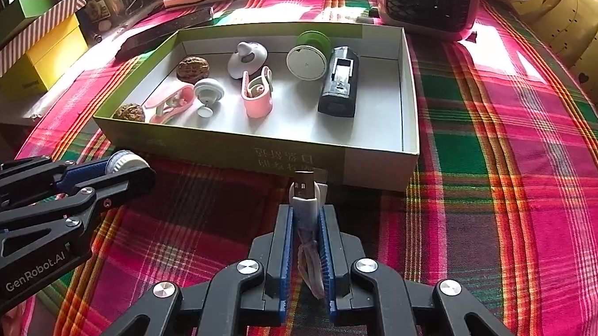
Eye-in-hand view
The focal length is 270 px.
* **closest to lens, the shallow green-and-white box or the white round cap near column 305, row 60:** the shallow green-and-white box
* **width across the white round cap near column 305, row 60:** 3.4cm
